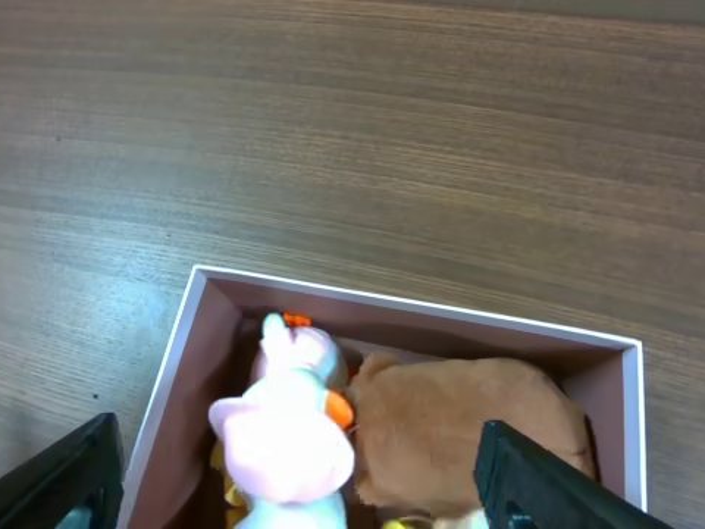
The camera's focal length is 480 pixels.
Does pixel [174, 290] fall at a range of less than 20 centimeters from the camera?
No.
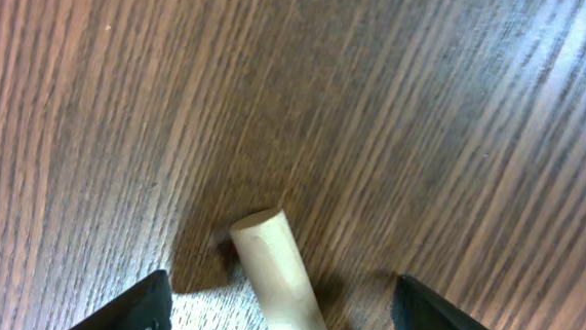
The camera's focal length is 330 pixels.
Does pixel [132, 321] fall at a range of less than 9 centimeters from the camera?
Yes.
